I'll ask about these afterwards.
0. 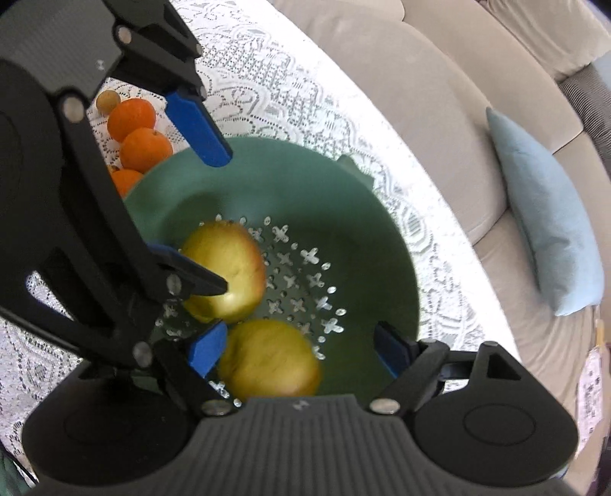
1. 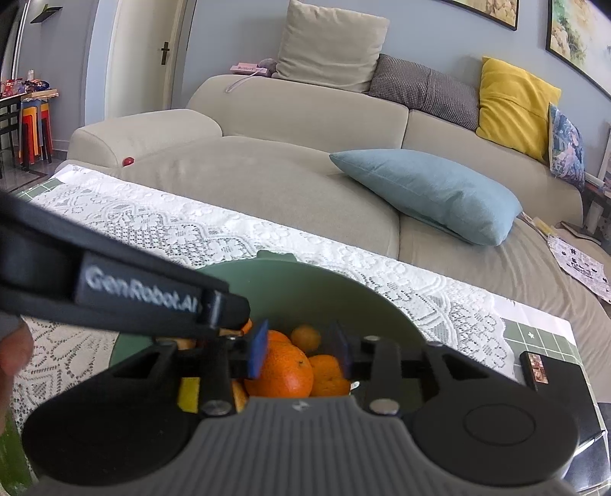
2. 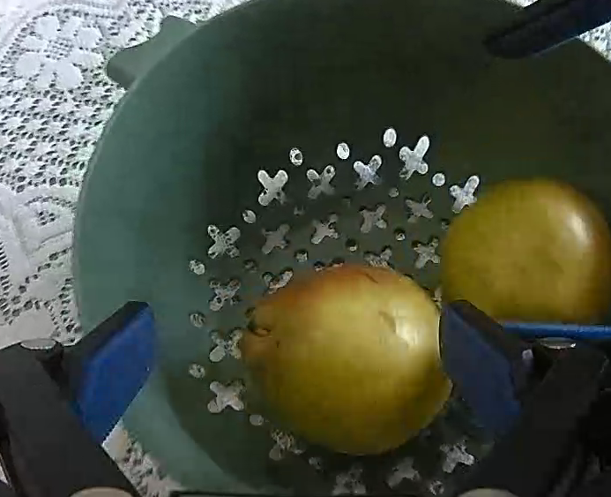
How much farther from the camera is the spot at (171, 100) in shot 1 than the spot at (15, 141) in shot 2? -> 216.9 cm
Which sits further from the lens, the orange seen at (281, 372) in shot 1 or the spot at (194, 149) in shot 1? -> the spot at (194, 149) in shot 1
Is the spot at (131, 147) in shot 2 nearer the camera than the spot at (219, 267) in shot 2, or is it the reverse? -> the spot at (131, 147) in shot 2
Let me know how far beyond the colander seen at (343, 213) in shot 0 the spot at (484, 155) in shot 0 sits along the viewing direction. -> 25.6 cm
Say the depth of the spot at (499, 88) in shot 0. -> 67.8 cm
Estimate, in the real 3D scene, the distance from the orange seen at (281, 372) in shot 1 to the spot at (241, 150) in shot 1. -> 75.6 cm
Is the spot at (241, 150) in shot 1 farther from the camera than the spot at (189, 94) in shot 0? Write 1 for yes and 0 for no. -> 1
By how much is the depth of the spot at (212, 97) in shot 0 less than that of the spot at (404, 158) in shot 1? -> 34.2 cm
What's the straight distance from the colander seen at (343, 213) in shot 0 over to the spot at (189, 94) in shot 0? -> 13.6 cm
